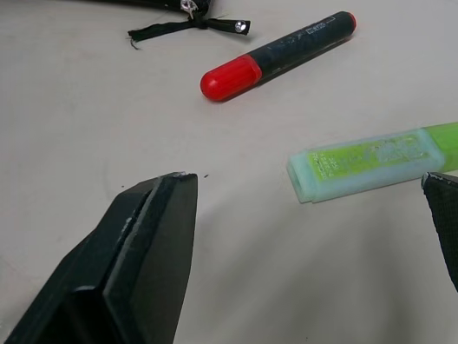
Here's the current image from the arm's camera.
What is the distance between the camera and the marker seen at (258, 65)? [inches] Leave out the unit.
7.8
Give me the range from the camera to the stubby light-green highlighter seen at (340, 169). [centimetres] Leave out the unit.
16.9
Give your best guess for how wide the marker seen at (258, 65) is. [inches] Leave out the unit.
0.7
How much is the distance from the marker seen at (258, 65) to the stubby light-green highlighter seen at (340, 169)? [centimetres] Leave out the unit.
7.8
